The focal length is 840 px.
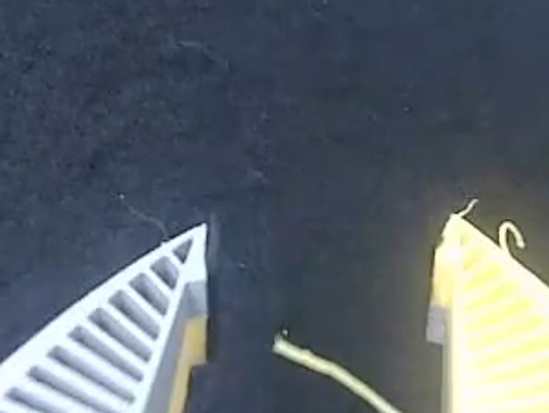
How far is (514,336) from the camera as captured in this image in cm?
11.0

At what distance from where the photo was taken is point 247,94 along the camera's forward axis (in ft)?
0.72

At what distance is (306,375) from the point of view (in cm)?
19.2

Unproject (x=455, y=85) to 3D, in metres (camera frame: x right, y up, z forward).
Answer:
(0.051, 0.034, 0.234)

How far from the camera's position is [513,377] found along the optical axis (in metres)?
0.10

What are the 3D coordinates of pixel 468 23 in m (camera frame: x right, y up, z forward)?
(0.058, 0.055, 0.245)

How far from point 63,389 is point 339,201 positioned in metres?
0.12

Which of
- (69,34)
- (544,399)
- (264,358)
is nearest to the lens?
(544,399)

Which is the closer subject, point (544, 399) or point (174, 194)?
point (544, 399)

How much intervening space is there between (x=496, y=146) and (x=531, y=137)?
1.2 cm

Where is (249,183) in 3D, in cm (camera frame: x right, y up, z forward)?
(-0.6, 0.6, 20.9)

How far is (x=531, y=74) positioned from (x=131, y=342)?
17.0 centimetres

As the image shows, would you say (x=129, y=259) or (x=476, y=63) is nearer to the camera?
(x=129, y=259)

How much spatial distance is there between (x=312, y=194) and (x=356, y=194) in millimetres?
12

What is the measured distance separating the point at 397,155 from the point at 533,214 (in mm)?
39

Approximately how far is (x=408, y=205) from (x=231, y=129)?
0.162 ft

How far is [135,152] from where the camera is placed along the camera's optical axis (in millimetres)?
207

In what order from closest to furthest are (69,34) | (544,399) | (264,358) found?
(544,399) → (264,358) → (69,34)

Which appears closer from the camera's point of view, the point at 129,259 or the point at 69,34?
the point at 129,259

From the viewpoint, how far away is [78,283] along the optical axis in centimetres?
19.0

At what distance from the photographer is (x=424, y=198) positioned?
216 mm

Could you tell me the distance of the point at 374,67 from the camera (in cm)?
23.1

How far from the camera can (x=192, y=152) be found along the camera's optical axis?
0.688 ft
